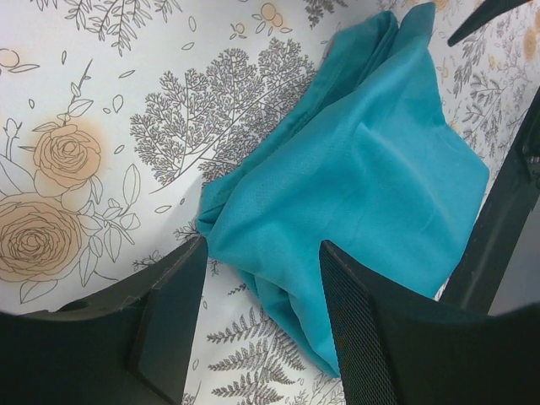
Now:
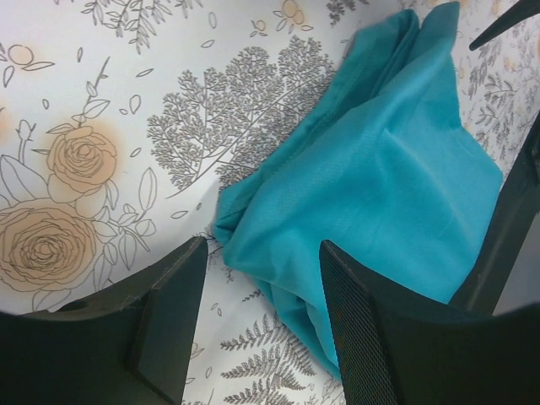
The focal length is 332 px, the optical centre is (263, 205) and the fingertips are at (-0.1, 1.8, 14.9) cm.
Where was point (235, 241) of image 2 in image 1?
[216, 233]
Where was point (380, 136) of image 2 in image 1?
[356, 130]
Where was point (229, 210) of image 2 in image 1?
[211, 204]
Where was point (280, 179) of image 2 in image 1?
[258, 172]
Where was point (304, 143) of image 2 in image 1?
[284, 140]
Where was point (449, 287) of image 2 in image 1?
[435, 280]
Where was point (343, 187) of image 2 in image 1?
[322, 180]
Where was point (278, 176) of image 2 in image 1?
[257, 170]
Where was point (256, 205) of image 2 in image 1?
[234, 197]
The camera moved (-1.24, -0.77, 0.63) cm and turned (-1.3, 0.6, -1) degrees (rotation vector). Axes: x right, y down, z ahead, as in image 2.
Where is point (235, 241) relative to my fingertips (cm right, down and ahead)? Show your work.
In image 1: (216, 233)
Lens distortion: small
Corrected for the turn = (216, 233) rotated by (1.3, -0.6, 1) degrees = (212, 225)
Disparity in x = 212 - 235 = -23 px
Pixels from centre = 212 - 263 = -51 px
Depth = (focal length * move right - pixels from centre * move ahead) / disparity = (332 * (-1.24) - (-51) * 0.63) / (-23) = (-411.68 - (-32.13)) / (-23) = -379.55 / (-23) = 16.5 cm
Right of the camera = (x - centre x) * depth / focal length = (235 - 263) * 16.5 / 332 = -1.4 cm
Down from the camera = (y - centre y) * depth / focal length = (241 - 205) * 16.5 / 332 = 1.8 cm
Offset = (right, down, depth) - fingertips = (-1.4, 1.8, 16.5) - (-0.1, 1.8, 14.9) = (-1.3, 0.0, 1.6) cm
Would the fingertips close on that exact spot? maybe
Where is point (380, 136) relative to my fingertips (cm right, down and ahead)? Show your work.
In image 1: (356, 130)
Lens distortion: small
Corrected for the turn = (356, 130) rotated by (1.3, -0.6, 1) degrees = (354, 124)
Disparity in x = 354 - 380 = -26 px
Pixels from centre = 354 - 263 = 91 px
Depth = (focal length * move right - pixels from centre * move ahead) / disparity = (332 * (-1.24) - 91 * 0.63) / (-26) = (-411.68 - 57.33) / (-26) = -469.01 / (-26) = 18.0 cm
Right of the camera = (x - centre x) * depth / focal length = (380 - 263) * 18.0 / 332 = 6.3 cm
Down from the camera = (y - centre y) * depth / focal length = (136 - 205) * 18.0 / 332 = -3.7 cm
Offset = (right, down, depth) - fingertips = (6.3, -3.7, 18.0) - (-0.1, 1.8, 14.9) = (6.4, -5.5, 3.1) cm
Would the fingertips close on that exact spot? no
